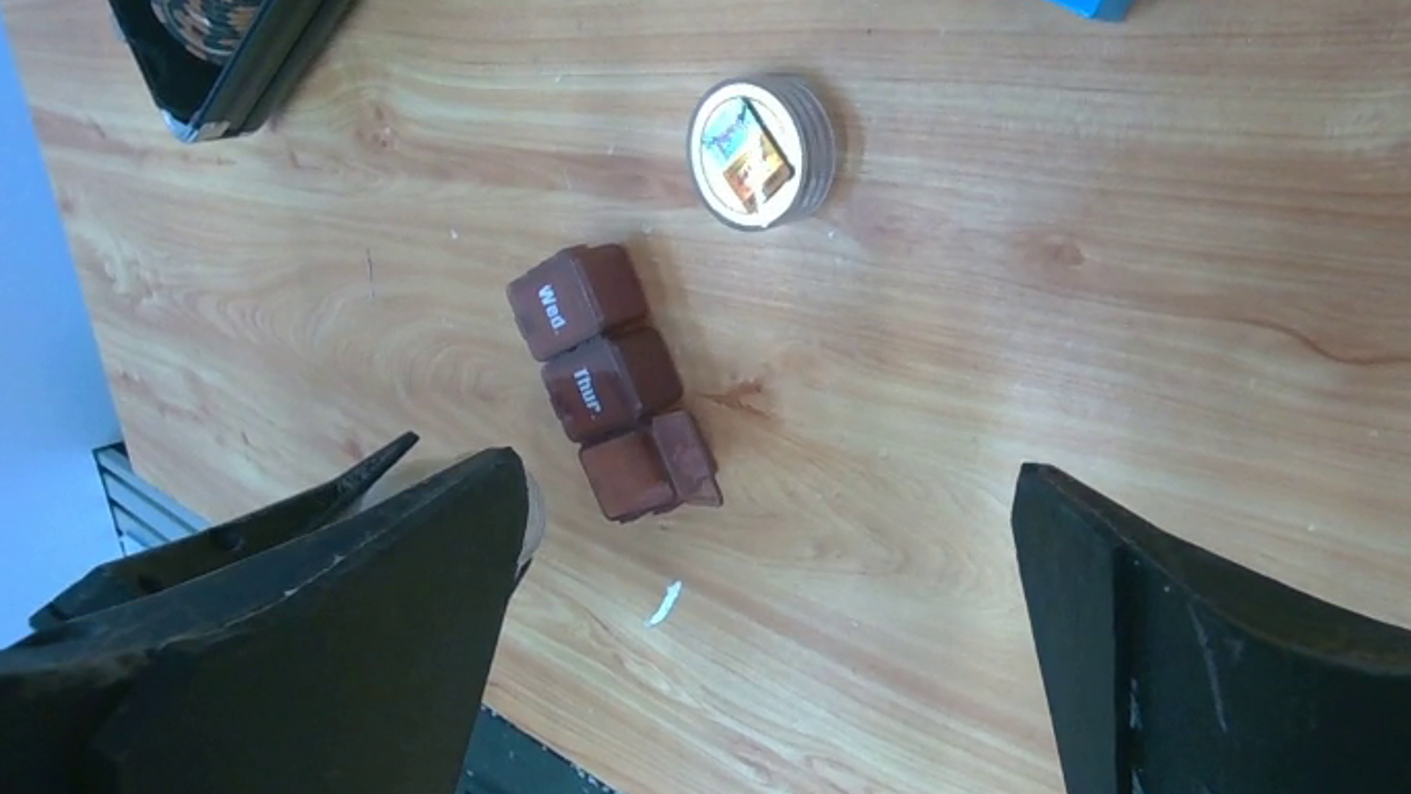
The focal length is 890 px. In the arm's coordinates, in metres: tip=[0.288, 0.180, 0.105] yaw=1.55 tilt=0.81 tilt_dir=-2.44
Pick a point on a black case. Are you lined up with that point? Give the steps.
Black case: at (222, 100)
Where the gripper would land if lowered vertically: (989, 345)
Offset right in the image ≈ -0.312 m
Offset up in the image ≈ 0.063 m
Image right, in the arm's axes = (cos(yaw), sin(yaw)) = (cos(1.55), sin(1.55)) = (0.021, 1.000)
Image up, in the arm's axes = (-sin(yaw), cos(yaw)) = (-1.000, 0.021)
Move = offset right × image right + offset up × image up = -0.312 × (0.021, 1.000) + 0.063 × (-1.000, 0.021) = (-0.070, -0.311) m
Goal = tip + move = (0.288, 0.180) + (-0.070, -0.311) = (0.218, -0.131) m
Distance to move = √((-0.070)² + (-0.311)²) = 0.319 m
Lined up (within 0.02 m)? 0.319 ≥ 0.02, so no
